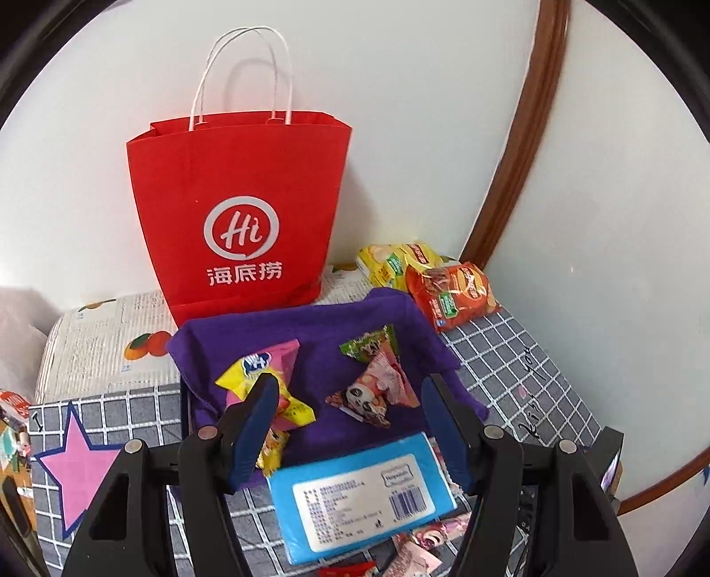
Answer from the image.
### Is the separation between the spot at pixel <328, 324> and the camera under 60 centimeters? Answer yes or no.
Yes

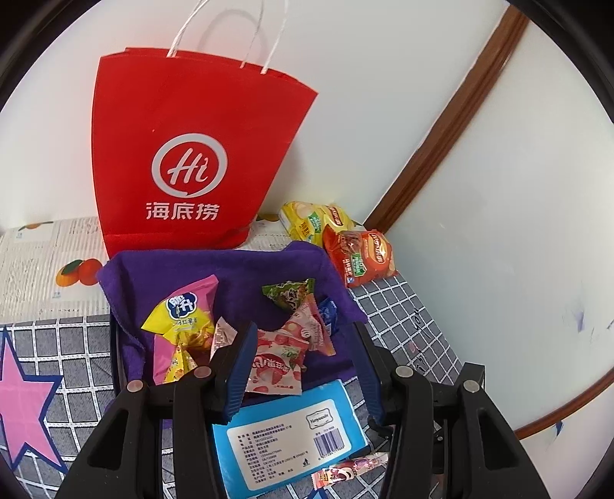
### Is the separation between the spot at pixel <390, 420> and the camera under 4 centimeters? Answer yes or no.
No

